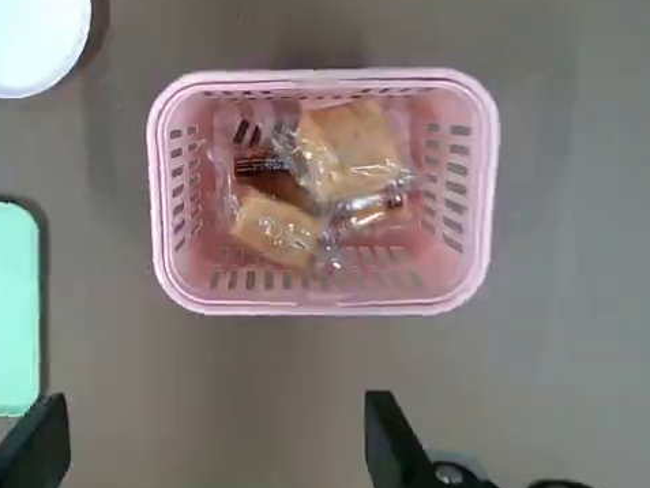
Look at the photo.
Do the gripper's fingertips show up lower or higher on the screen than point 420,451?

Higher.

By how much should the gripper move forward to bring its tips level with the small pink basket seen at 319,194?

Roughly 30.1 cm.

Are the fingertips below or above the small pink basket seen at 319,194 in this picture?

Below.

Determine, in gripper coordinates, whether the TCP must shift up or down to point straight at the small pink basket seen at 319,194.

Up.

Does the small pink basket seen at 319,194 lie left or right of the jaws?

Right.

